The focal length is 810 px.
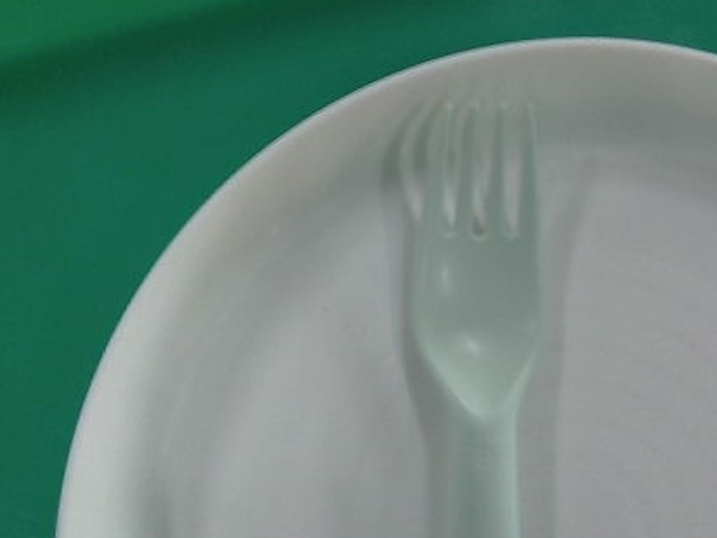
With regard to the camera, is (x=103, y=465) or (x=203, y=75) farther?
(x=203, y=75)

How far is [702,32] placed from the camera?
163 millimetres

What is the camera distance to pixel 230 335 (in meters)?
0.150

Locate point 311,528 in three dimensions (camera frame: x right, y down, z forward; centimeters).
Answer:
(-0.9, 4.9, 15.2)

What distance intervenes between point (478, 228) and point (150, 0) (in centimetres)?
7.7

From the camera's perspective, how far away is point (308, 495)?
6.01 inches

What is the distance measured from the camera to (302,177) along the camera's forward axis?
0.477ft

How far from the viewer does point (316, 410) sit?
0.153 m

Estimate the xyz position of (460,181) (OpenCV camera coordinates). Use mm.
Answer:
(19, -17, 151)

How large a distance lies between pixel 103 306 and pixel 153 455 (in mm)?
33

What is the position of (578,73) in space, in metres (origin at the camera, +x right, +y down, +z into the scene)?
(0.039, -0.035, 0.142)

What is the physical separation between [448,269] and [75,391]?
3.04 inches

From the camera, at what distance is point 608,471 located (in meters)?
0.152

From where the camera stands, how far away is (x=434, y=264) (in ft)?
0.500

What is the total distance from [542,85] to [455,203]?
1.05 inches

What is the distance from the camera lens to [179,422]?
14.9cm

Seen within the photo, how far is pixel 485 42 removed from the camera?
16.3cm

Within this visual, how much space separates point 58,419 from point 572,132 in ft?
0.373

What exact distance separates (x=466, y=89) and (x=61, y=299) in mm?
89

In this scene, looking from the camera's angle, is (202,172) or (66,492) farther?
(202,172)
